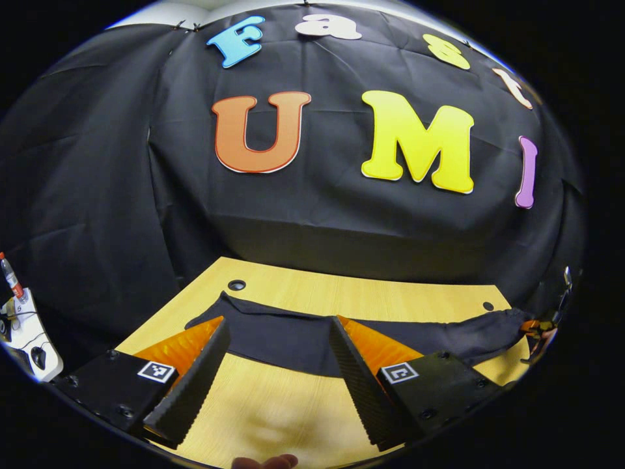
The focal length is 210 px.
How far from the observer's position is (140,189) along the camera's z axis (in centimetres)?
54.4

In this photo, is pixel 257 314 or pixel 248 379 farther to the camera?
pixel 257 314

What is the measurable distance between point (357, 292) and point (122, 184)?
88.2 cm

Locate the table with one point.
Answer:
(274, 410)

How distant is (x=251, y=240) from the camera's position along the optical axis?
657 millimetres

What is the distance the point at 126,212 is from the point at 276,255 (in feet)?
1.899

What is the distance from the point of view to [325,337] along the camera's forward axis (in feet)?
1.306

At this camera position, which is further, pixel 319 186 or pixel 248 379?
pixel 319 186

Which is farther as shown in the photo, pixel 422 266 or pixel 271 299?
pixel 422 266

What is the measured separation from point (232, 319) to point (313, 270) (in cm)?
33.3

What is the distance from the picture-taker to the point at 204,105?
51.7cm

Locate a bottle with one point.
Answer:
(10,277)

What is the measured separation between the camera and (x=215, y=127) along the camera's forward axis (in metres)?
0.546

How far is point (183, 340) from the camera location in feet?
0.295

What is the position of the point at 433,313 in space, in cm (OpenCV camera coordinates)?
(35.5, 24.8, 48.3)

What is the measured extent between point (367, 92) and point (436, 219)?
443 millimetres

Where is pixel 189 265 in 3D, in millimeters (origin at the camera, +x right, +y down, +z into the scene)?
(-512, 148, 759)

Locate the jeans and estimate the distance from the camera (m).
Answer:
[287, 335], 0.393 m

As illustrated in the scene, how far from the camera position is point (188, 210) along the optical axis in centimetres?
65.7

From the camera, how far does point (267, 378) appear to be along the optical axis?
0.280 m
